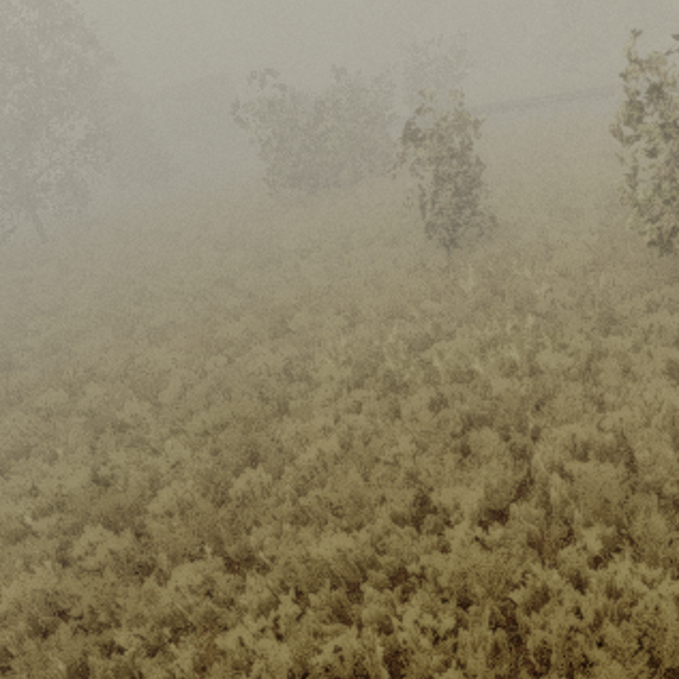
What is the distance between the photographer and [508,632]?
581cm

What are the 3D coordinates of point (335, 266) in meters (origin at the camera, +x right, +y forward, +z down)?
(-0.03, 17.66, -1.70)

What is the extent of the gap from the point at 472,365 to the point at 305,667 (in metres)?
5.10

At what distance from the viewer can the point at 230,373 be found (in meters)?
12.6

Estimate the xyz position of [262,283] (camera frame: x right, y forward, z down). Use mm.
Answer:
(-1940, 18744, -1336)

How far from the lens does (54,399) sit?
13926 millimetres

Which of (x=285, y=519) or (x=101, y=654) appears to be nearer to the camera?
(x=101, y=654)

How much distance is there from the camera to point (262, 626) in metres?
6.42

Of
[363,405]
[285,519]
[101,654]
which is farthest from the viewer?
[363,405]

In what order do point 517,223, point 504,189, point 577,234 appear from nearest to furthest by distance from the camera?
point 577,234 → point 517,223 → point 504,189

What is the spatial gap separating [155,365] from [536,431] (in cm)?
872

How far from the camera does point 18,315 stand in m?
22.2

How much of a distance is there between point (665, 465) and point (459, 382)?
3939mm

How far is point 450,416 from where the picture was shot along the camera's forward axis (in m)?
8.78

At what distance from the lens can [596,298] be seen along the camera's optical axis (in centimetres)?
1130

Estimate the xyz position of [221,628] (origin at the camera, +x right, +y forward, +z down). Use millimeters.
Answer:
(-1235, 6995, 3056)

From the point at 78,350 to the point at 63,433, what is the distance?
4.41m

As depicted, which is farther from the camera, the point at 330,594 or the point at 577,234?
the point at 577,234

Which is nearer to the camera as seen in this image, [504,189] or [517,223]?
[517,223]

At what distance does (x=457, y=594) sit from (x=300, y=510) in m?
2.96

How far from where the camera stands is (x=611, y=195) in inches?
691

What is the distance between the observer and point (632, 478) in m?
6.83
